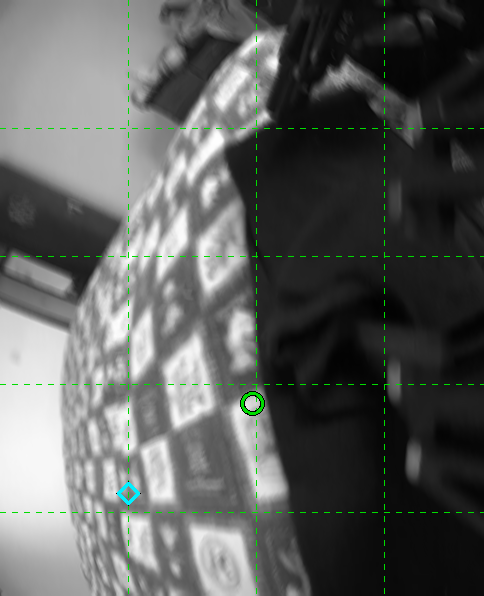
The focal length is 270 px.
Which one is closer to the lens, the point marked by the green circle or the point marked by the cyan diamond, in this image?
point marked by the green circle
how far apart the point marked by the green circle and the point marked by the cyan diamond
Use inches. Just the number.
12.1
